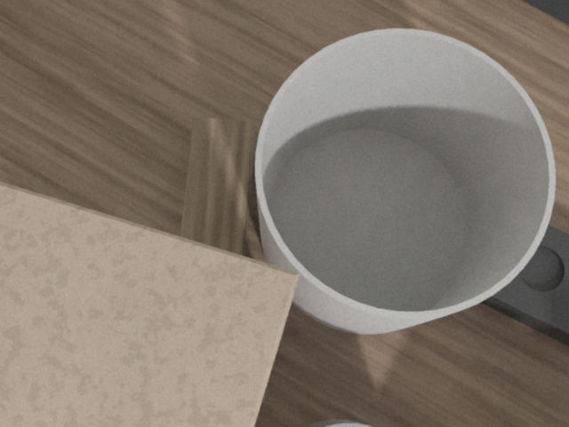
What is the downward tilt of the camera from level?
77 degrees
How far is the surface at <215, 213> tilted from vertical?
90 degrees
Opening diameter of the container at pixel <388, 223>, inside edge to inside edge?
4.5 inches
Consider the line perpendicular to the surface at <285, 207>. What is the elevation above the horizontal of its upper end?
90 degrees
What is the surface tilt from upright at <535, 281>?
90 degrees
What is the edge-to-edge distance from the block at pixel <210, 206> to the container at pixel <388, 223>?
0.3 inches
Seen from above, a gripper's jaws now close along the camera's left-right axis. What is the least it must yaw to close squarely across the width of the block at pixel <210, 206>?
1 degree
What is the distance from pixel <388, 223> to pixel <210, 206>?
4.0 inches
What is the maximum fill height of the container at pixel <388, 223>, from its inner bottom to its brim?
4.6 inches
